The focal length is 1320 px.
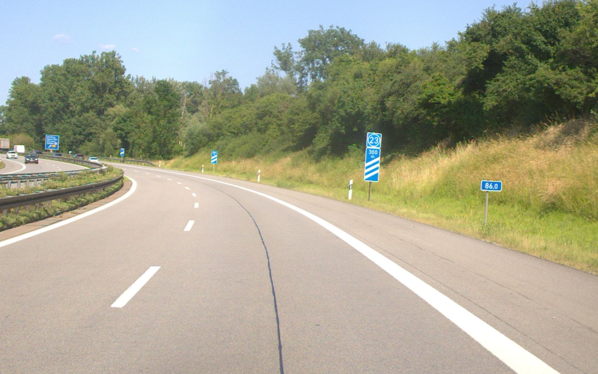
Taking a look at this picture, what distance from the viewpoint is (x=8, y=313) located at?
14.0 meters

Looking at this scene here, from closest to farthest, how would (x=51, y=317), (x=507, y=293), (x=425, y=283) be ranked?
(x=51, y=317), (x=507, y=293), (x=425, y=283)

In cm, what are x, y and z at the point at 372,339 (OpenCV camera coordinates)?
(66, 136, 1193)

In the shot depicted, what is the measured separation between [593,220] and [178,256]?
15.9 metres

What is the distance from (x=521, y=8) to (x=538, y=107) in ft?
18.6

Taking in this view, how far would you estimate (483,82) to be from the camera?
6680 centimetres

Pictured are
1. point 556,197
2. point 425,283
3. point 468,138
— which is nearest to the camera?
point 425,283

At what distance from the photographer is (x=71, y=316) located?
13756 millimetres

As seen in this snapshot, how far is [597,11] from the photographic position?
4509 cm

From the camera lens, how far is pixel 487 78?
66.6 metres

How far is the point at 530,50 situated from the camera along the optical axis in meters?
56.8

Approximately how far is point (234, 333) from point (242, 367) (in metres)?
2.01

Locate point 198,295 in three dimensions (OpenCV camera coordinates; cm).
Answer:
(-121, 130, 1599)

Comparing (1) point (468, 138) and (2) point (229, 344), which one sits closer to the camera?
(2) point (229, 344)

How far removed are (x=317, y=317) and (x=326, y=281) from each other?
13.4 feet

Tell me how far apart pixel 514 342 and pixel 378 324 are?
1.74 m

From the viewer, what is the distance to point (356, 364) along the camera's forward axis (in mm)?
10320

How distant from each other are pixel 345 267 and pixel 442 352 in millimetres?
9107

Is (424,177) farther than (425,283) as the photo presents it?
Yes

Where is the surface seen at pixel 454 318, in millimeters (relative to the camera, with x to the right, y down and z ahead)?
(1583, 1329, 13445)

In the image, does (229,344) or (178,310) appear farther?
(178,310)

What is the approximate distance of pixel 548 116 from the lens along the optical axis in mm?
59763

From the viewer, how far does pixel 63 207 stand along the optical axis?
4228cm
